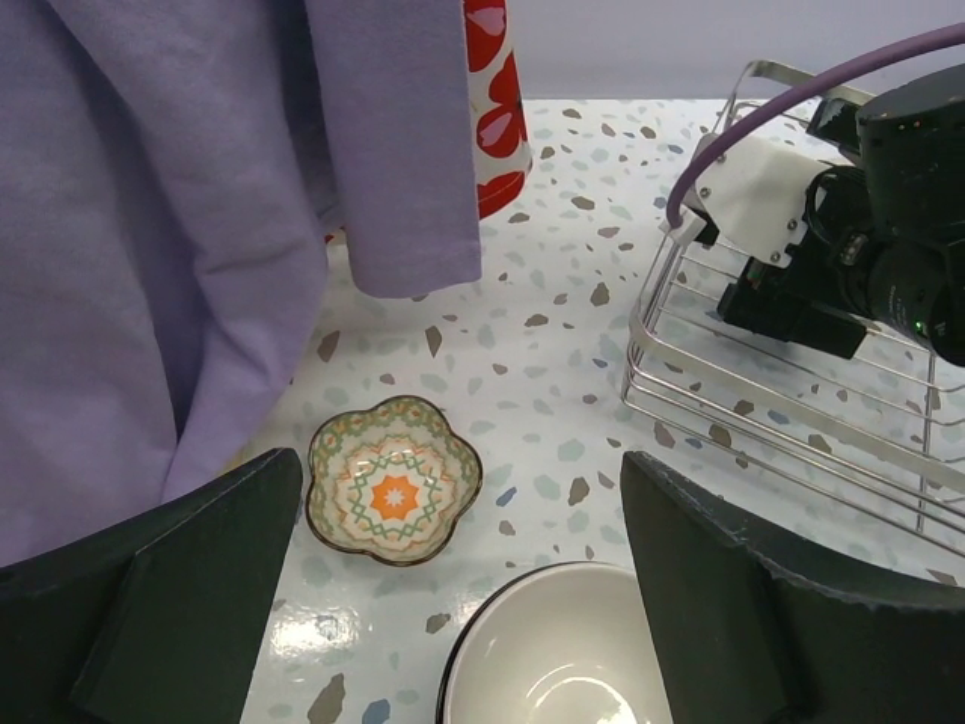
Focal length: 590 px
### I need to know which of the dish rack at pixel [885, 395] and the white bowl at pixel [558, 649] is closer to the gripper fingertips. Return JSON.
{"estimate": "white bowl"}

